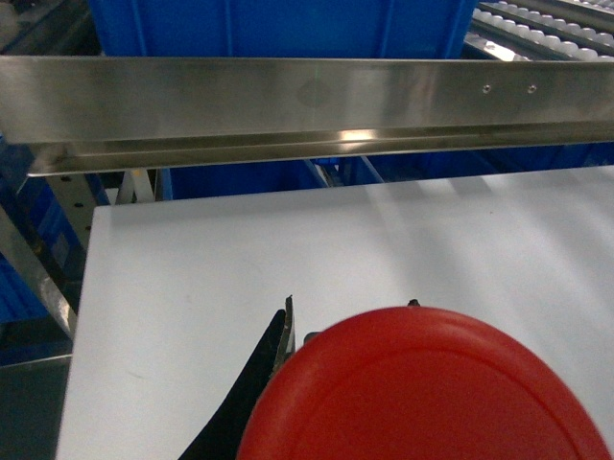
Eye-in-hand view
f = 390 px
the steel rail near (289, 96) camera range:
341 millimeters
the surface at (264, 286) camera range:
390 millimeters
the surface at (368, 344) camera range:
78 millimeters
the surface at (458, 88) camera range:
383 millimeters
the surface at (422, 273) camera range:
425 millimeters
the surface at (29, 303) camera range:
805 millimeters
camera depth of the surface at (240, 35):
313 millimeters
